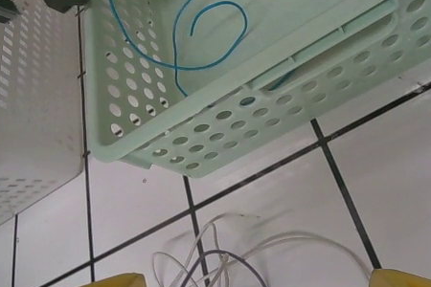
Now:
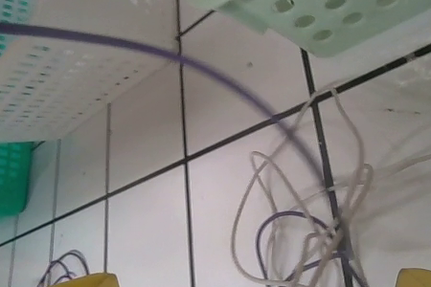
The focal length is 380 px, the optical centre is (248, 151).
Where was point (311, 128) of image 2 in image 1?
[191, 230]
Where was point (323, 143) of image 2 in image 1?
[199, 241]
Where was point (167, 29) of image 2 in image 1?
[74, 149]
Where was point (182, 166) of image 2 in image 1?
[88, 268]
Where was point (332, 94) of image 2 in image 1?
[204, 204]
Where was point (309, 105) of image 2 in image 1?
[189, 212]
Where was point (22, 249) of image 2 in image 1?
out of view
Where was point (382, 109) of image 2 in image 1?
[237, 214]
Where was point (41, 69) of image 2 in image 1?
out of view
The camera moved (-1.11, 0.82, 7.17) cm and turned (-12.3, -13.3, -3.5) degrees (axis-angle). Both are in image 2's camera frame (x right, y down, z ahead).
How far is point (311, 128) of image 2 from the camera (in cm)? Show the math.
In image 1: (191, 230)
Lens distortion: small
Without the rotation = (191, 230) rotated by (12.3, 13.3, 3.5) degrees = (278, 146)
Parallax in x = 278 - 311 = -33 px
Pixels from centre = 278 - 248 = 30 px
Depth = (focal length · move right - pixels from centre · move ahead) / parallax = (380 · (-1.11) - 30 · 7.17) / (-33) = (-421.8 - 215.1) / (-33) = -636.9 / (-33) = 19.3 cm
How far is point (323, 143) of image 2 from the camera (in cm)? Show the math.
In image 1: (199, 241)
Lens distortion: small
Without the rotation = (199, 241) rotated by (12.3, 13.3, 3.5) degrees = (285, 157)
Parallax in x = 285 - 323 = -38 px
Pixels from centre = 285 - 248 = 37 px
Depth = (focal length · move right - pixels from centre · move ahead) / parallax = (380 · (-1.11) - 37 · 7.17) / (-38) = (-421.8 - 265.29) / (-38) = -687.09 / (-38) = 18.1 cm
